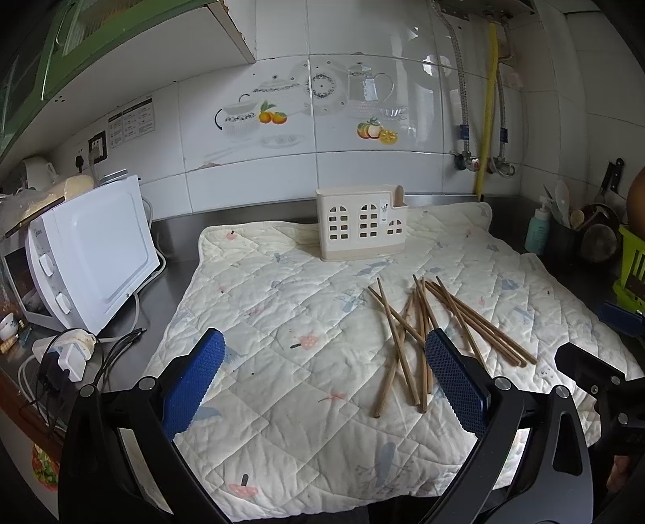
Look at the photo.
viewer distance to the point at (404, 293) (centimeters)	40.3
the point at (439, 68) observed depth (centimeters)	44.8
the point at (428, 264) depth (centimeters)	48.5
